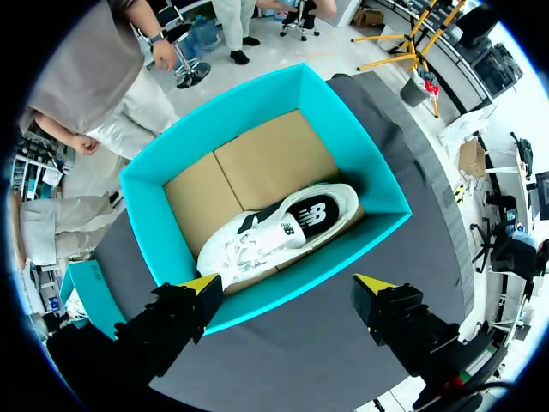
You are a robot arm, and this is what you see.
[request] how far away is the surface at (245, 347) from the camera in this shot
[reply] 32.6 cm
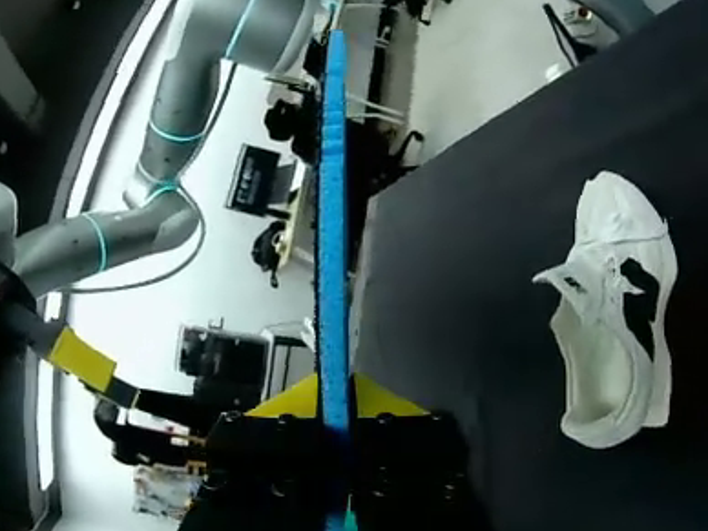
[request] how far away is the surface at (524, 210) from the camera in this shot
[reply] 54.3 cm
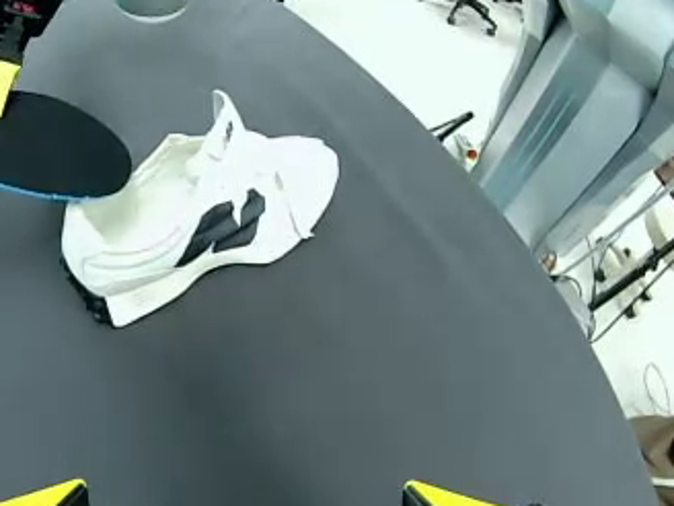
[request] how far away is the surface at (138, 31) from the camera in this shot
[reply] 62.9 cm
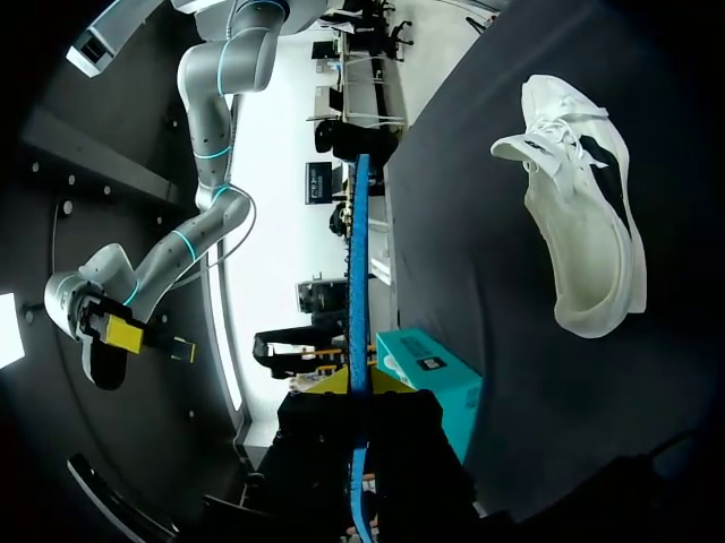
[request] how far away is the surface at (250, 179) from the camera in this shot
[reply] 291.6 cm
